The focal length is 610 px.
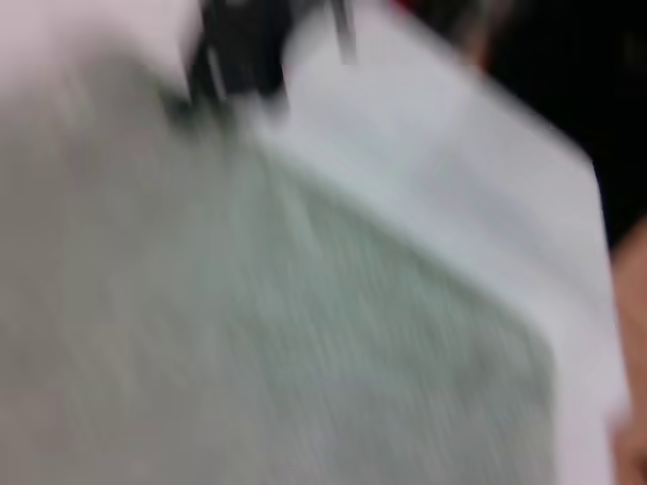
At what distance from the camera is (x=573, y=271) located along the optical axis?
54.9 cm

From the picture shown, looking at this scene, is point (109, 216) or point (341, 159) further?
point (341, 159)

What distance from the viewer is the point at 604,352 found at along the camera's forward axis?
482 mm

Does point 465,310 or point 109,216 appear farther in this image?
point 465,310

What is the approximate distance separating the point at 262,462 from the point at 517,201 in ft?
1.32

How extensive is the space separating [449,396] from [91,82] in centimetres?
29.5

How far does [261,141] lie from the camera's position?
443 mm

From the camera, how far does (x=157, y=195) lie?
0.36m

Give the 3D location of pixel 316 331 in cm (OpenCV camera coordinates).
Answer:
(0.0, 4.9, 34.7)

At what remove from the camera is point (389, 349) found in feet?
1.20

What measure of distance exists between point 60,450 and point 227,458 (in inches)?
2.74

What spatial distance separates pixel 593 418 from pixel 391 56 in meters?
0.43

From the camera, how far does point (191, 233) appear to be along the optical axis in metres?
0.35

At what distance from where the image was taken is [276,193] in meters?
0.41

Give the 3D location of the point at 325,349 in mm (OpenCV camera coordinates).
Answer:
(5, 58, 342)

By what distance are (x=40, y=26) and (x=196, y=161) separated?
0.456 ft

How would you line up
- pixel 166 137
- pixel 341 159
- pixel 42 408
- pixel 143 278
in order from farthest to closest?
pixel 341 159 → pixel 166 137 → pixel 143 278 → pixel 42 408

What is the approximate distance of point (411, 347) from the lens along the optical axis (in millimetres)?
376

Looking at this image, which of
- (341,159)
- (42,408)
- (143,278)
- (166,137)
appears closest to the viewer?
(42,408)

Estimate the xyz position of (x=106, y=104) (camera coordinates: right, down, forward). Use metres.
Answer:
(-0.131, -0.088, 0.388)

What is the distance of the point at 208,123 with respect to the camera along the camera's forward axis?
427 millimetres

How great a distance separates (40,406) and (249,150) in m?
0.23
